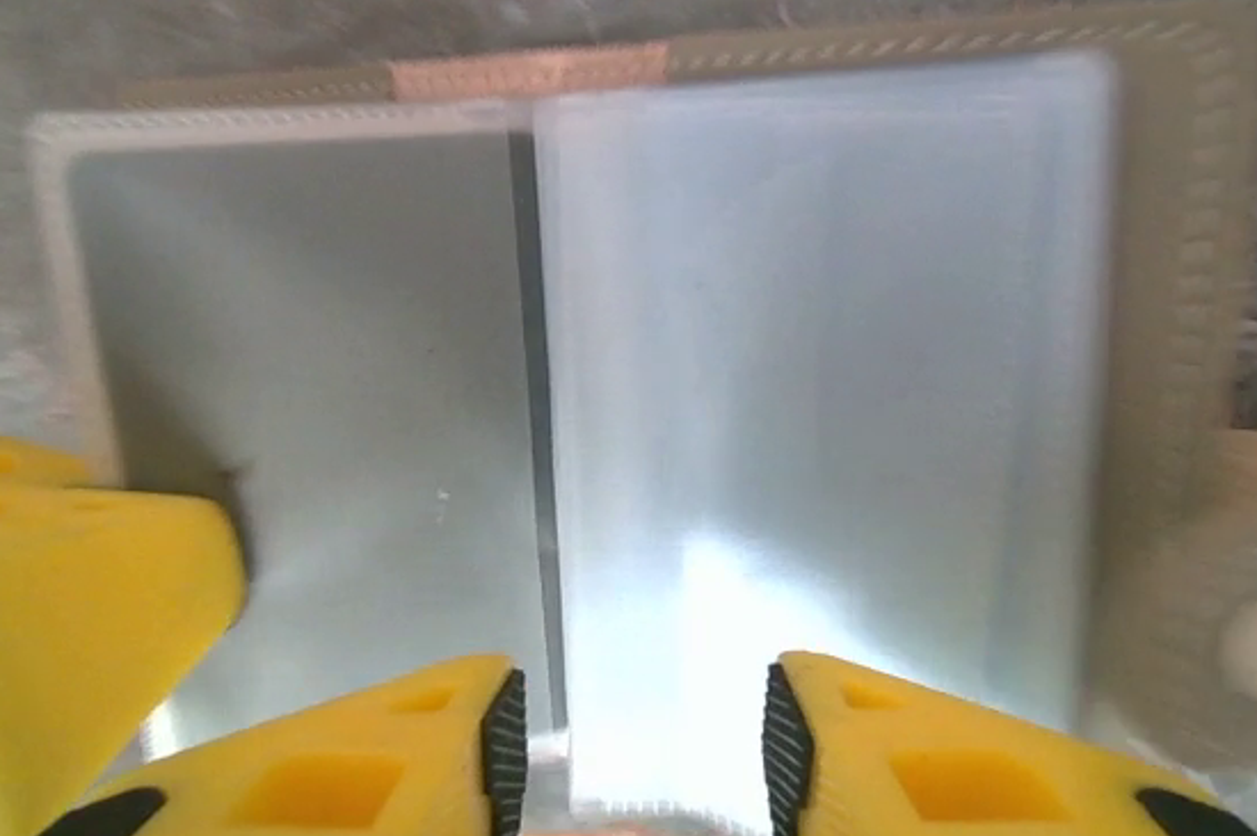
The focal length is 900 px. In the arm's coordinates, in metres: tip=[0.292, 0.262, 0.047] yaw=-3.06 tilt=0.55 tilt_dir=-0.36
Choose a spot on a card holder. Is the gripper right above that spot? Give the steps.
Card holder: pixel (1171, 272)
Spot straight below the gripper: (735, 594)
Gap right in the picture ≈ 0.044 m
Gap up in the picture ≈ 0.043 m
Picture right, in the arm's axes = (cos(yaw), sin(yaw)) = (cos(-3.06), sin(-3.06)) = (-0.997, -0.082)
Picture up, in the arm's axes = (-sin(yaw), cos(yaw)) = (0.082, -0.997)
Move = gap right * picture right + gap up * picture up = 0.044 * (-0.997, -0.082) + 0.043 * (0.082, -0.997) = (-0.040, -0.046) m
Goal = tip + move = (0.292, 0.262) + (-0.040, -0.046) = (0.252, 0.216) m
Length of the move = sqrt((-0.040)^2 + (-0.046)^2) = 0.061 m
Lined up (within 0.02 m)? 0.061 >= 0.02, so no
